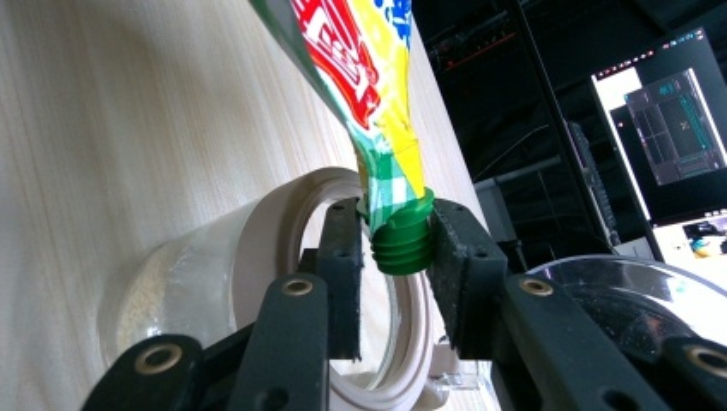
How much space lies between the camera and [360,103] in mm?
76

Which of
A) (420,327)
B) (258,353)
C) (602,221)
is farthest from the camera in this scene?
(602,221)

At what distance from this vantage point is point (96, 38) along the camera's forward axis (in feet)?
0.55

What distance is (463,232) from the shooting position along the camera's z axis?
3.36 inches

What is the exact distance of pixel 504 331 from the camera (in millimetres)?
74

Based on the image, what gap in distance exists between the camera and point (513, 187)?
1.64 m

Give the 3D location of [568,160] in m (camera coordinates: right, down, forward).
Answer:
(0.688, -0.155, 1.232)

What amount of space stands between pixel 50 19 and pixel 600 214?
1477 millimetres

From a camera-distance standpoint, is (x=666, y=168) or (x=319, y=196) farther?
(x=666, y=168)

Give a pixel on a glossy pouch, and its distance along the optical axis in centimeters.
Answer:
[357, 65], 7.3 centimeters

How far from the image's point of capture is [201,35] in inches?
8.66

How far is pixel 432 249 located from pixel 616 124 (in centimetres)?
170.0

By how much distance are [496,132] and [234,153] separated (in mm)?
1876

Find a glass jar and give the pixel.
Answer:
[213,283]

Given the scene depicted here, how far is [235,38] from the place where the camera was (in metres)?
0.24

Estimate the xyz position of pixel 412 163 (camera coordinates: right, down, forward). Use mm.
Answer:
(11, -10, 85)

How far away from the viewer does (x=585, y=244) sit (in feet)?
3.60

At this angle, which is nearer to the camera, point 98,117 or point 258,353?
point 258,353
